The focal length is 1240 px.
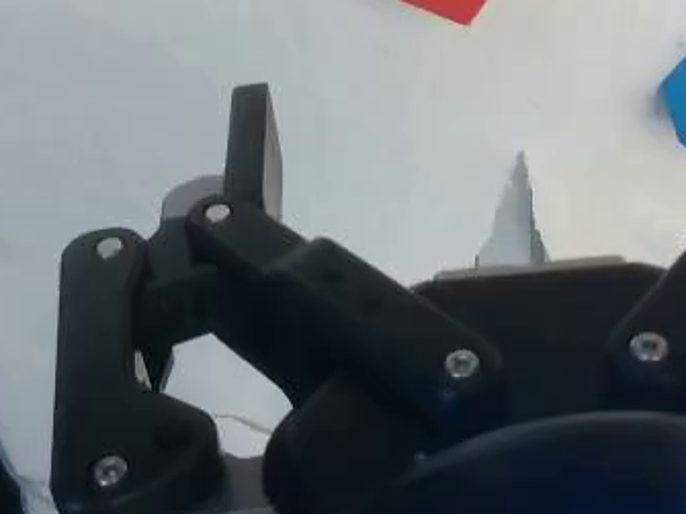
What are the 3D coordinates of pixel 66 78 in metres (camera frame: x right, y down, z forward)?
(-0.146, -0.094, 0.658)

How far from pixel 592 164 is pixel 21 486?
20.08 inches

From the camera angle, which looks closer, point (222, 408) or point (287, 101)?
point (287, 101)

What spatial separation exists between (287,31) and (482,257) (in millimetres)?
198

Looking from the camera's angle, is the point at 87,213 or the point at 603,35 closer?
the point at 603,35

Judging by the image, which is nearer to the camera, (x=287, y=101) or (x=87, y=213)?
(x=287, y=101)

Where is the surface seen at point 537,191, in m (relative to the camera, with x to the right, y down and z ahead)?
(0.111, -0.037, 0.710)

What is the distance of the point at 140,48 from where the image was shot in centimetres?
64.3

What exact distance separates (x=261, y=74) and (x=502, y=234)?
0.18m

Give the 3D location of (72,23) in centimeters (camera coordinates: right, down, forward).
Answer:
(-13.8, -11.9, 63.2)

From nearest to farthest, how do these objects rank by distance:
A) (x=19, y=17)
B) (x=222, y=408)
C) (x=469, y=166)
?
1. (x=19, y=17)
2. (x=469, y=166)
3. (x=222, y=408)

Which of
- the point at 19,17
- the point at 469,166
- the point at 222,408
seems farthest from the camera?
the point at 222,408

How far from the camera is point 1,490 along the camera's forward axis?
1.24 meters

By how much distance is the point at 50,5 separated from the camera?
2.048 feet

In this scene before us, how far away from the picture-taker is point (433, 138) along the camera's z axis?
2.252 ft

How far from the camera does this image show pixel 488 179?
0.71 m

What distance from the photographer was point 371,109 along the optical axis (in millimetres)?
671

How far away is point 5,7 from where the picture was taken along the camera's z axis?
2.052 ft

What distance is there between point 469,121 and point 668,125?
0.351 feet

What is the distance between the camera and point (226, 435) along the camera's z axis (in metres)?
0.88

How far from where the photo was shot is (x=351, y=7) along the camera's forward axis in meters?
0.62

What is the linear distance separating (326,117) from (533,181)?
0.12 m

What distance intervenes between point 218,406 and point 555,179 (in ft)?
0.99
